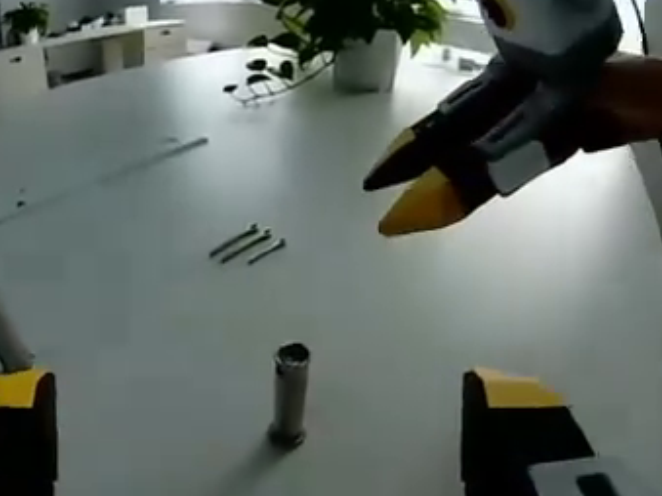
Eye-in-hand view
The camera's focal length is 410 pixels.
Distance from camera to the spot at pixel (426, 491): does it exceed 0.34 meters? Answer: no
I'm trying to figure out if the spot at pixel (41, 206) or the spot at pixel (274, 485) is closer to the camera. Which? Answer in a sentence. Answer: The spot at pixel (274, 485) is closest.
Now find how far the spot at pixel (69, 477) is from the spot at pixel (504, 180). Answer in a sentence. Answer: The distance is about 0.262 meters.
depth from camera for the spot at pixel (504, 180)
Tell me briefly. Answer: Looks like 0.203 meters.
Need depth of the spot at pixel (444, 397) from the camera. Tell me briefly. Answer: 0.220 meters from the camera.
